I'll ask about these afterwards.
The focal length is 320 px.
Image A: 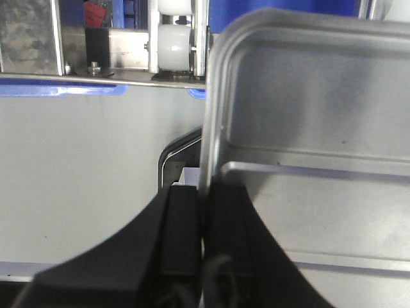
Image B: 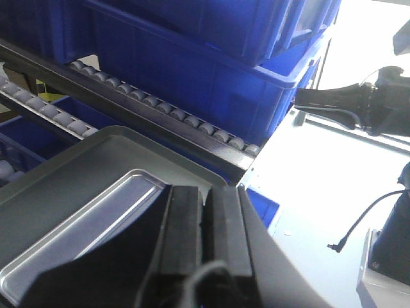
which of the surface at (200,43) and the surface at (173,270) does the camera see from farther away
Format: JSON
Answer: {"result": "surface at (200,43)"}
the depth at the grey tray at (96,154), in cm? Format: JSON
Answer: {"result_cm": 50.2}
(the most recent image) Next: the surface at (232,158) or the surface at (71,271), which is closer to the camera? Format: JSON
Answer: {"result": "surface at (71,271)"}
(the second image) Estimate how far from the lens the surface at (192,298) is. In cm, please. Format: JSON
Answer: {"result_cm": 7.0}
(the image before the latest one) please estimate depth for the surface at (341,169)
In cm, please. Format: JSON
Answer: {"result_cm": 13.7}
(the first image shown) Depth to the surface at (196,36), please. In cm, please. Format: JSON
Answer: {"result_cm": 21.2}
